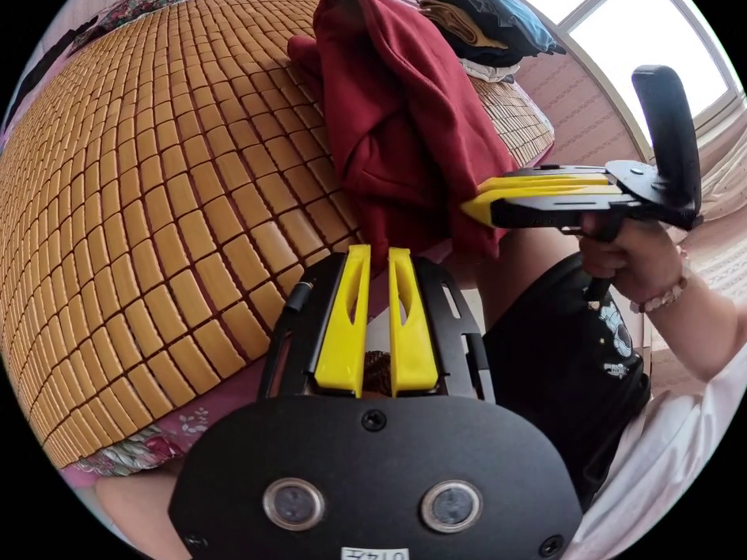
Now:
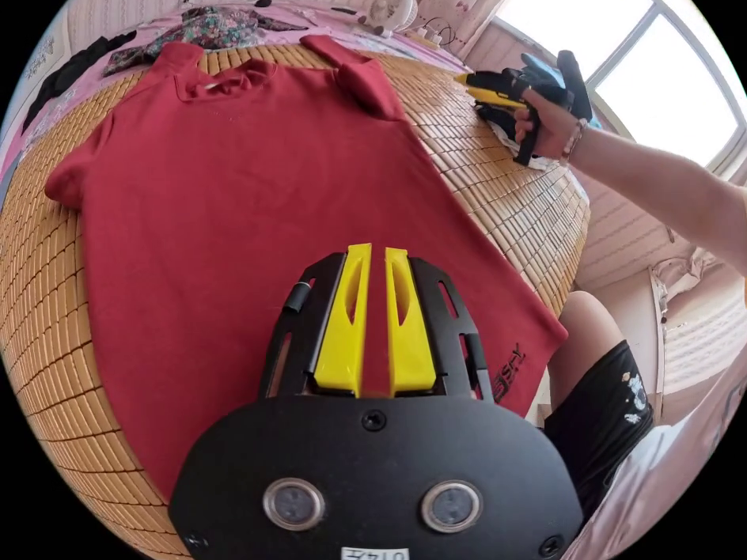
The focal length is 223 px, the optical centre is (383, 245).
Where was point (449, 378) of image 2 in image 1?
on the gripper
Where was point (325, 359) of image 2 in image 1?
on the gripper
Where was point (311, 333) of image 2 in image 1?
on the gripper
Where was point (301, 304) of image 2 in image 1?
on the gripper
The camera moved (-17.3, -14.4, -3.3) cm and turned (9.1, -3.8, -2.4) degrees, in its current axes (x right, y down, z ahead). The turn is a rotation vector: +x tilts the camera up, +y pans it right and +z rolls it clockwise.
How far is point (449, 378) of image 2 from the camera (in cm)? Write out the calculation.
Same point in image 1: it moves with the camera, so can't triangulate
Estimated depth ~ 6.1 cm
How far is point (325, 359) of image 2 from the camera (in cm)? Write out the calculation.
Same point in image 1: it moves with the camera, so can't triangulate
Estimated depth ~ 6.5 cm
